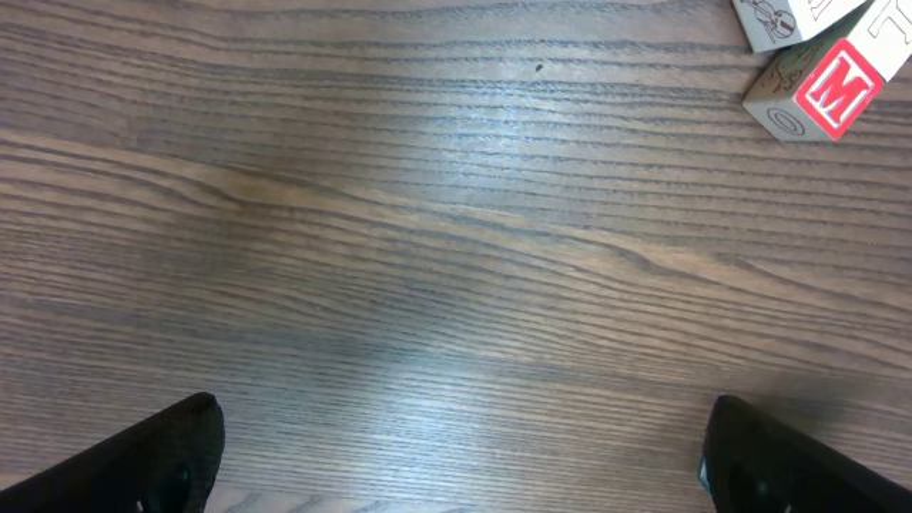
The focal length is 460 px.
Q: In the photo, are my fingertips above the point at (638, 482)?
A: yes
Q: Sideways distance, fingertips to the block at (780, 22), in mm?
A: right 133mm
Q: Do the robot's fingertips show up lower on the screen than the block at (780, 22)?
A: yes
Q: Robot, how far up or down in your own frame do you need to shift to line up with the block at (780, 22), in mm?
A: up 76mm
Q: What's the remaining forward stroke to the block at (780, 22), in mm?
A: around 141mm
